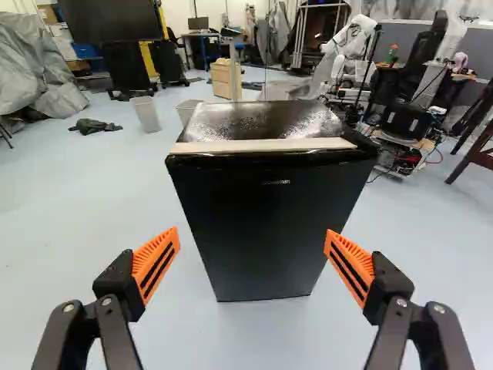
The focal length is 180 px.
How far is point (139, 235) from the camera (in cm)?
123.9
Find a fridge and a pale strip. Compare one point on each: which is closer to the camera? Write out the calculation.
Fridge: pixel (266, 224), depth: about 54.3 cm
Pale strip: pixel (263, 145), depth: about 44.1 cm
Comparison: 44.1 < 54.3
Answer: pale strip
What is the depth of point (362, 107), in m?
2.145
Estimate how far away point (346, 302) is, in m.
0.922
